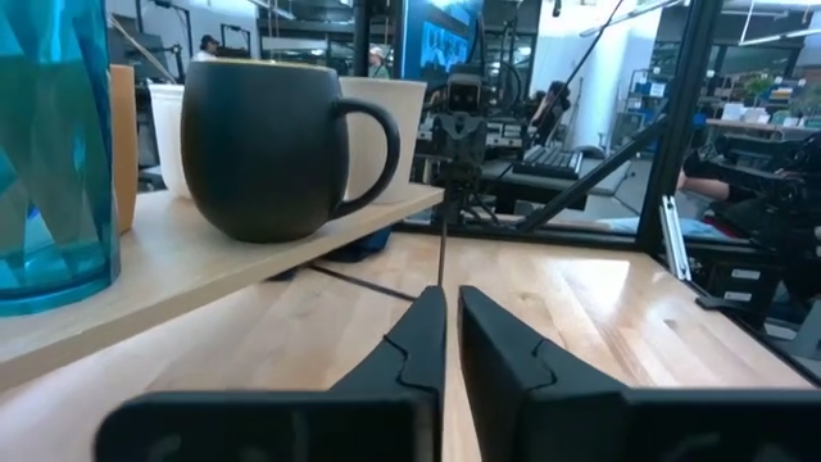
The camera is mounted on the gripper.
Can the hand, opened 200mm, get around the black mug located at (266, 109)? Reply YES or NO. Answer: YES
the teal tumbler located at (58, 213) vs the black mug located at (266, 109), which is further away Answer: black mug
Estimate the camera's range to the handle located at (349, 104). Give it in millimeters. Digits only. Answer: 252
